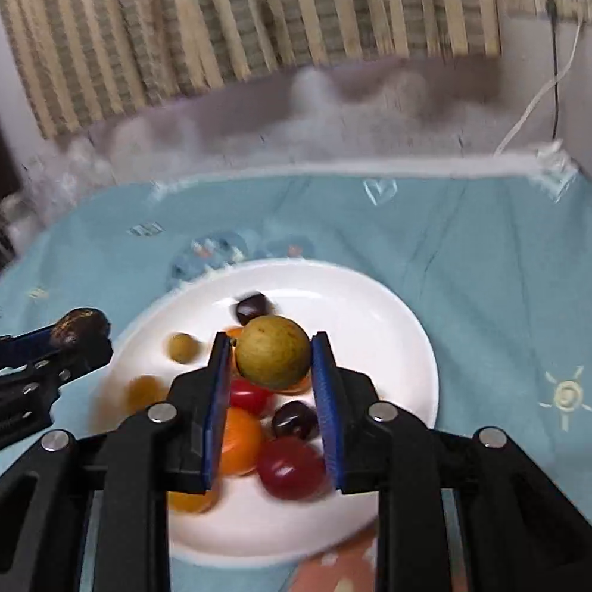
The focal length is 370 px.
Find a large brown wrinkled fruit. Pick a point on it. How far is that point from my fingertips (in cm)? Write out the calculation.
Where the fingertips would meet: at (276, 351), depth: about 12.9 cm
Large brown wrinkled fruit: at (273, 349), depth: about 12.0 cm
Forward = object depth - fingertip depth = 12.0 - 12.9 = -0.9 cm
Right of the fingertips: about -0.1 cm
Down from the fingertips: about -0.3 cm
Distance = sqrt(forward^2 + right^2 + down^2) = sqrt((-0.9)^2 + (-0.1)^2 + (-0.3)^2) = 1.0 cm
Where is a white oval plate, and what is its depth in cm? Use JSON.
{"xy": [376, 339], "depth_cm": 26.1}
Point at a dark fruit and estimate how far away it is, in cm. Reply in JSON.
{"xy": [290, 467], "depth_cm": 17.4}
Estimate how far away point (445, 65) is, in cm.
76.1
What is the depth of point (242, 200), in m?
0.497
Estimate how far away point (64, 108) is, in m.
0.972
